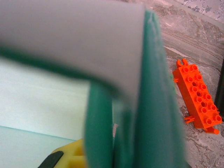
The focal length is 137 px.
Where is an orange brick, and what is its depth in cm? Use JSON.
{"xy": [197, 96], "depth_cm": 20.3}
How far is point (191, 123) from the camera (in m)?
0.210
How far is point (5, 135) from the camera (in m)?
0.163
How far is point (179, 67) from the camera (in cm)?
22.5
